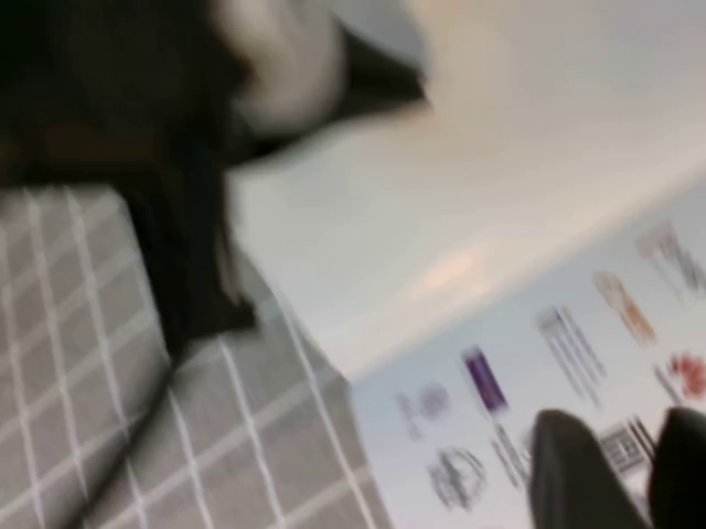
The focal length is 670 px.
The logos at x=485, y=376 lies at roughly 0.223 m from the camera.
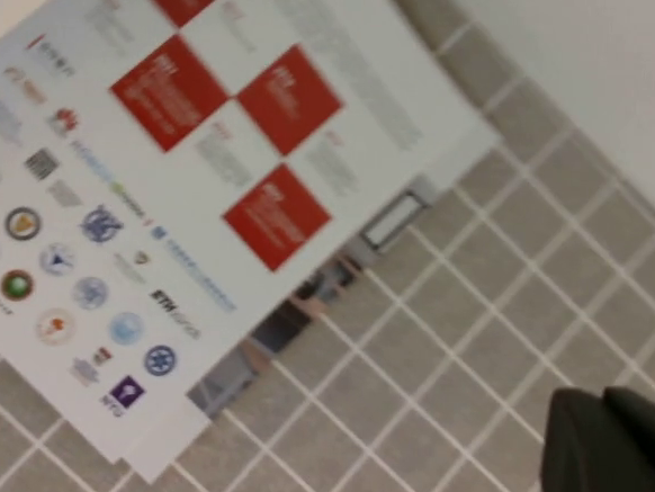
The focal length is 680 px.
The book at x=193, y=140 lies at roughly 0.384 m from the camera.
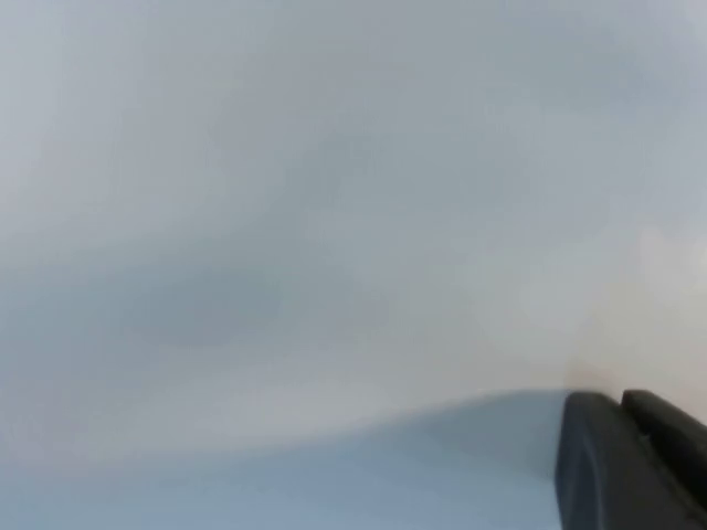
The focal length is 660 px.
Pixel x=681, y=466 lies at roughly 0.088 m from the camera.
